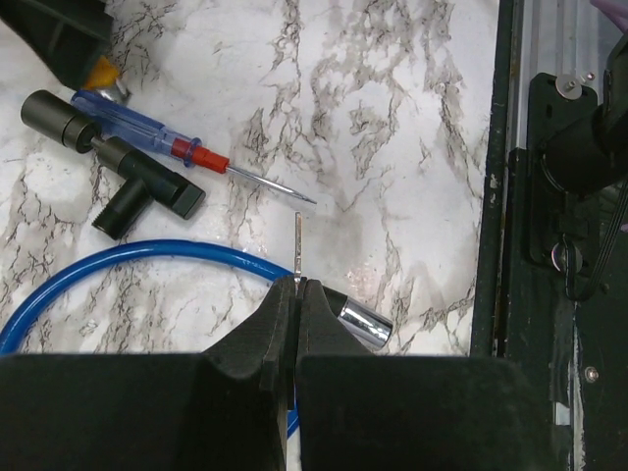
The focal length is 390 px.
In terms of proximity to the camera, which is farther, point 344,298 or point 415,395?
point 344,298

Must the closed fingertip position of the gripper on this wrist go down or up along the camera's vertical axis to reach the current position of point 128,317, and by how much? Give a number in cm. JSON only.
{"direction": "down", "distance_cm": 3.4}

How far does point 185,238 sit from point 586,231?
13.45 inches

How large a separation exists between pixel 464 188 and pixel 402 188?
0.195ft

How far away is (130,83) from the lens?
12.02 inches

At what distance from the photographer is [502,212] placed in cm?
34.8

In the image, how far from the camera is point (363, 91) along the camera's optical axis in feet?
1.14

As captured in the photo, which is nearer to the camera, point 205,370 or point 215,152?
point 205,370

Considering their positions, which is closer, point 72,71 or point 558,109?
point 72,71

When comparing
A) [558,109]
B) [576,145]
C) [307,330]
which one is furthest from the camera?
[558,109]

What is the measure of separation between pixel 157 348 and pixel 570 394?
32.2 cm

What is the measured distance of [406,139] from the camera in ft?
1.12

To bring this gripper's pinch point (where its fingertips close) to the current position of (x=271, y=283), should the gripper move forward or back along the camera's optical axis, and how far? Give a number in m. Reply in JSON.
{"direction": "forward", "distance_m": 0.137}

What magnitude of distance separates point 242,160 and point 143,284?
0.12 meters

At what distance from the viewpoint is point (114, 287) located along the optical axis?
0.27 meters

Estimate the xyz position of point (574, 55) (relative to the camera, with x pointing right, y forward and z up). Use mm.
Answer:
(277, 409, 199)

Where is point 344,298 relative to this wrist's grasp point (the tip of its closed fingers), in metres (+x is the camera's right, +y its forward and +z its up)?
(0.026, 0.123, -0.022)

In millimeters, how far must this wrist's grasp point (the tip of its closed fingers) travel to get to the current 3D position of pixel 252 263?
131

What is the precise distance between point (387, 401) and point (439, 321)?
29.2 cm

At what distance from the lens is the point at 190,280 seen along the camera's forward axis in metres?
0.28

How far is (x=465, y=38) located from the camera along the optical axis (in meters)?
0.39

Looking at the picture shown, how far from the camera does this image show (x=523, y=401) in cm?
3.2

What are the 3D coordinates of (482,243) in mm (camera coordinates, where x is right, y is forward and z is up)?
(142, 331, -3)

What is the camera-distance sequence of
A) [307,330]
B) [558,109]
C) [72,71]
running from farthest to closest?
[558,109] > [72,71] > [307,330]

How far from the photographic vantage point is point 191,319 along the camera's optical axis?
26.9 centimetres

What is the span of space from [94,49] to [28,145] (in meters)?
0.09

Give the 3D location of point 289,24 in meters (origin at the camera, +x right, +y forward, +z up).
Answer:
(-0.025, 0.350, 0.198)
